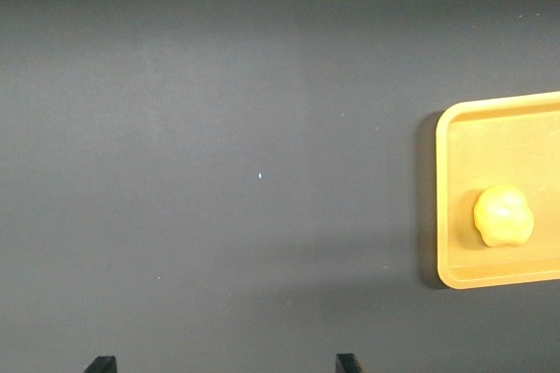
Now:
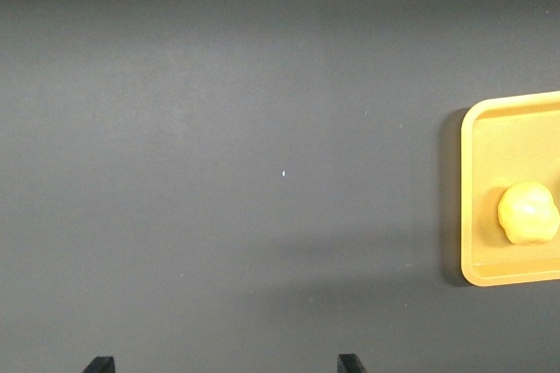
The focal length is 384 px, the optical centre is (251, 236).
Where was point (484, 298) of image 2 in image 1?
[461, 301]
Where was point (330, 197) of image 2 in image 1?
[307, 200]
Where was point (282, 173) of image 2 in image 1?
[259, 175]
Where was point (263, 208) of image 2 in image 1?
[239, 210]
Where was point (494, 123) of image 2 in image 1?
[469, 126]
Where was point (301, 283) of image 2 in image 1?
[279, 286]
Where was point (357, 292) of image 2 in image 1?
[334, 295]
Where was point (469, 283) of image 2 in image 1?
[446, 286]
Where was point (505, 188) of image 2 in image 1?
[480, 191]
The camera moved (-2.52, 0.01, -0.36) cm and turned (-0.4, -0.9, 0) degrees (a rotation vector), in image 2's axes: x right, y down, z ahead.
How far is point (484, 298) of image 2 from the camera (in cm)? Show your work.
Same point in image 1: (461, 301)
Lens distortion: small
With the camera's turn undone = (461, 301) rotated by (0.4, 0.9, 0) degrees = (469, 299)
Shift in x = 469 - 484 = -15 px
Pixels from centre = 469 - 251 = 218 px
Depth = (focal length * move right - pixels from centre * move ahead) / shift = (384 * (-2.52) - 218 * (-0.36)) / (-15) = (-967.68 - (-78.48)) / (-15) = -889.2 / (-15) = 59.3 cm
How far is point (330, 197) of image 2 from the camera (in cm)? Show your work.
Same point in image 1: (307, 200)
Lens distortion: small
With the camera's turn undone = (307, 200) rotated by (0.4, 0.9, 0) degrees = (313, 197)
Shift in x = 313 - 330 = -17 px
Pixels from centre = 313 - 251 = 62 px
Depth = (focal length * move right - pixels from centre * move ahead) / shift = (384 * (-2.52) - 62 * (-0.36)) / (-17) = (-967.68 - (-22.32)) / (-17) = -945.36 / (-17) = 55.6 cm
